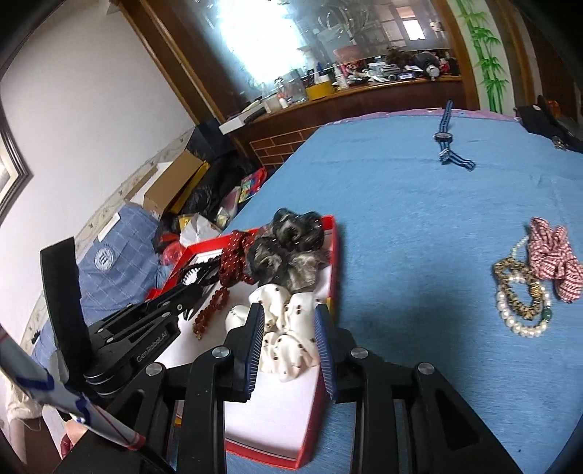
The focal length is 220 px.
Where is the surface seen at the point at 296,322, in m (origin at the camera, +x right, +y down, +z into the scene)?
(0.007, 0.055, 0.170)

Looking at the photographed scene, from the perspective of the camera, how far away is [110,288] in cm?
92.0

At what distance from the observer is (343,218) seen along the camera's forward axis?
0.30 meters

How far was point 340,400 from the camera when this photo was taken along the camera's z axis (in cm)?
6.5

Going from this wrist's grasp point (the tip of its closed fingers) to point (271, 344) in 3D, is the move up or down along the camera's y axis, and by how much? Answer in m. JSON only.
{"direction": "down", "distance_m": 0.041}

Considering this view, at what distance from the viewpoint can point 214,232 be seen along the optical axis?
3.061 feet

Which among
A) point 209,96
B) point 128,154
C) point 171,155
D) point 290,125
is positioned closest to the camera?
point 290,125

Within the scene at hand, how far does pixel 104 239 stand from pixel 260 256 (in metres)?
1.25

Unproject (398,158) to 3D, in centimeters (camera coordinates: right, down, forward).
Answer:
(20.2, -17.1, 34.6)

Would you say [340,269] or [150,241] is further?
[150,241]

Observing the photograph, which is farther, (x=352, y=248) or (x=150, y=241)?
(x=150, y=241)

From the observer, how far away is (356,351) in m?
0.08

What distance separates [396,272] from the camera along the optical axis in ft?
0.69

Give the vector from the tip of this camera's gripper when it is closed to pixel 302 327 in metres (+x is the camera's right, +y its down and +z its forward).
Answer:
(0.010, 0.022, 0.037)

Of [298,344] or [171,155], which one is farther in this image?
[171,155]

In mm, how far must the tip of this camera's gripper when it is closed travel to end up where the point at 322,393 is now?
84

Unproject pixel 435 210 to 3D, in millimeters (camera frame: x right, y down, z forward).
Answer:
(186, -53, 235)

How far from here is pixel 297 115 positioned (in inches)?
32.15

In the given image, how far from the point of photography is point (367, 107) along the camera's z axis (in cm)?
64.2

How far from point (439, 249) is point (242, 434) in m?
0.27

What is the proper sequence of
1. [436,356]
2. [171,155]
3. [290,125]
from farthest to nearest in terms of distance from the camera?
1. [171,155]
2. [290,125]
3. [436,356]

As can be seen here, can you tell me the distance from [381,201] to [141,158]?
1.56m

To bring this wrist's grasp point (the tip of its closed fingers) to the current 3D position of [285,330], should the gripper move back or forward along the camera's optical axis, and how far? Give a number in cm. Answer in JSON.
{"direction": "forward", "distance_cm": 4.9}

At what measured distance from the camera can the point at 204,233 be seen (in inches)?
35.35

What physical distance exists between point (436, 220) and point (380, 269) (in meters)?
0.10

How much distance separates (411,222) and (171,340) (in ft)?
0.91

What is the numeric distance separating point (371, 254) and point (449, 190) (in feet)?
0.52
